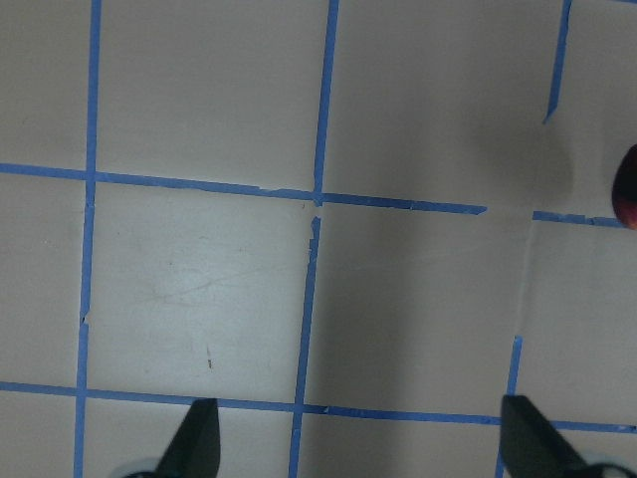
> Work out how far pixel <336, 232> is from the camera's viewpoint. Tell me briefly.
Roughly 500 millimeters.
> what depth is pixel <101, 343> at
Tell me briefly.
504 millimeters.
> Between pixel <530, 180> and pixel <601, 334>, how far is it? Tell me briefly.
Just about 195 millimeters.
